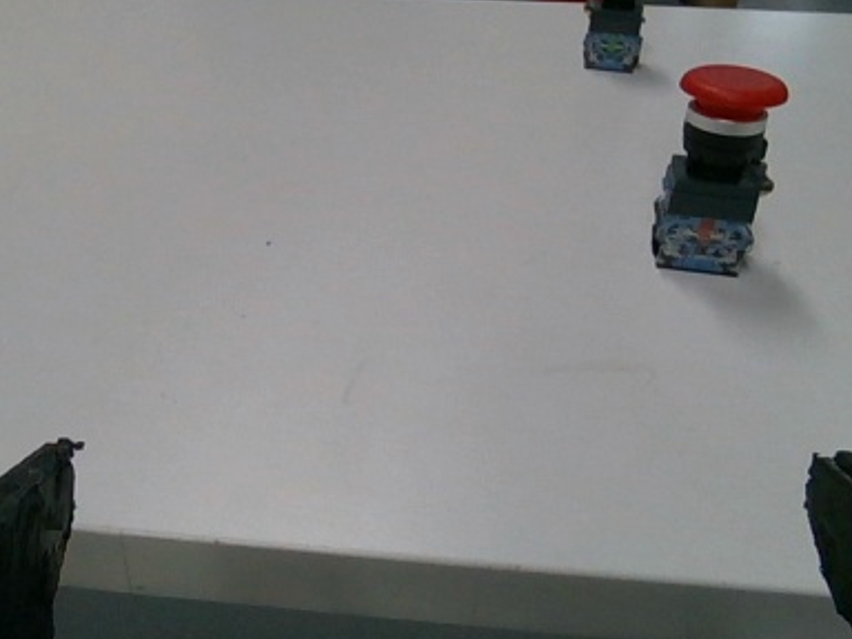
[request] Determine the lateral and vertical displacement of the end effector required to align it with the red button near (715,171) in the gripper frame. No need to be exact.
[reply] right 12 centimeters, down 6 centimeters
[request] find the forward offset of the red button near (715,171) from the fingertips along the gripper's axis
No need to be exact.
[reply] 23 centimeters
